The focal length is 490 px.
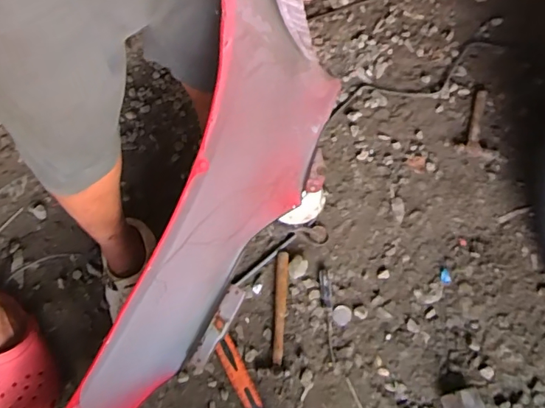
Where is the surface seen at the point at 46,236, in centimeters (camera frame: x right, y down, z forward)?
(-47.9, 7.0, 101.5)

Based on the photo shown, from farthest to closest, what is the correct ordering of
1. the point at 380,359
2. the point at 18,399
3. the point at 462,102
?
the point at 462,102, the point at 380,359, the point at 18,399

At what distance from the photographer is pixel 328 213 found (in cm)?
109.5

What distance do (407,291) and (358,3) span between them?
75.6 centimetres

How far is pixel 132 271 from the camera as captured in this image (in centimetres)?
92.8

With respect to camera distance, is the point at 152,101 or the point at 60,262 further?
the point at 152,101

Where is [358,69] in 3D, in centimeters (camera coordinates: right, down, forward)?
(21.1, -33.4, 123.7)

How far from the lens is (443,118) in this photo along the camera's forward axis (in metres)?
1.205

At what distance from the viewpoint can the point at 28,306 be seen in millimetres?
944

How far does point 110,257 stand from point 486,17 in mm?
1115

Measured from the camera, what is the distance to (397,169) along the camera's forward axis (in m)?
1.150

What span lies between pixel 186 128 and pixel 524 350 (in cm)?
86.4

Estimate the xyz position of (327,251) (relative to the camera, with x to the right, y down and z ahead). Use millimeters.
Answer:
(116, 102, 1064)

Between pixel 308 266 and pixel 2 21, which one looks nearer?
pixel 2 21

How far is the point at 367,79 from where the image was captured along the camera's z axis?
1.227 metres

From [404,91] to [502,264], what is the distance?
1.501ft

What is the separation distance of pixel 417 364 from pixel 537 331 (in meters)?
0.267

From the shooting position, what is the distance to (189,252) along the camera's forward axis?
86.3cm

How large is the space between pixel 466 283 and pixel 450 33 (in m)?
0.646

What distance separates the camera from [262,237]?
1.063 m

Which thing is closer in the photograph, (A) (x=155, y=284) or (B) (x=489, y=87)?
(A) (x=155, y=284)

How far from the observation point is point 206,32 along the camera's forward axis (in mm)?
654

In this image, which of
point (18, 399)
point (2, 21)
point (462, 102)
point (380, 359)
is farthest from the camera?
point (462, 102)
